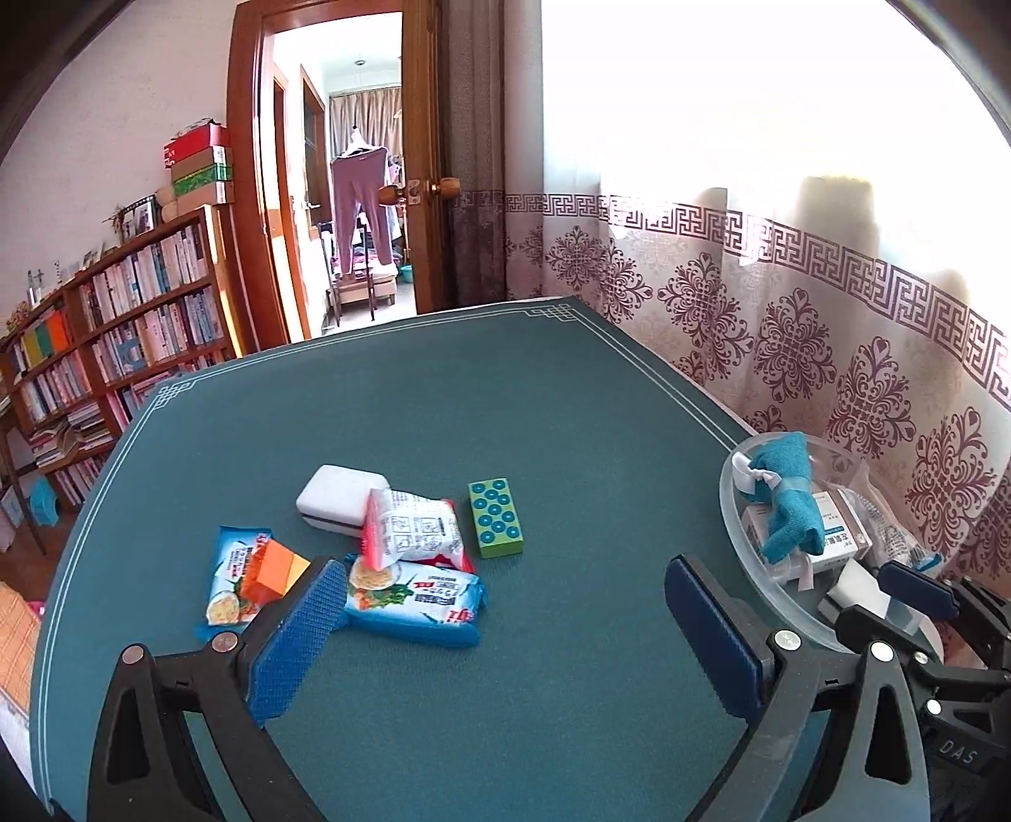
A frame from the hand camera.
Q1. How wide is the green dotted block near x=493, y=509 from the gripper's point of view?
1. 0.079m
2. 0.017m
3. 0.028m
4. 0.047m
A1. 3

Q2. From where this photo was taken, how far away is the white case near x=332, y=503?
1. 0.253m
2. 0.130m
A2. 1

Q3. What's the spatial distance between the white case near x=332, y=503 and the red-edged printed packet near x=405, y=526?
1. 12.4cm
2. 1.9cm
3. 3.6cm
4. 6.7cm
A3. 4

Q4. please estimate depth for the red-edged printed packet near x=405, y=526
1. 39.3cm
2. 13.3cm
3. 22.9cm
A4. 3

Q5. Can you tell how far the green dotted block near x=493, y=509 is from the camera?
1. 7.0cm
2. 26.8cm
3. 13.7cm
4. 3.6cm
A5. 2

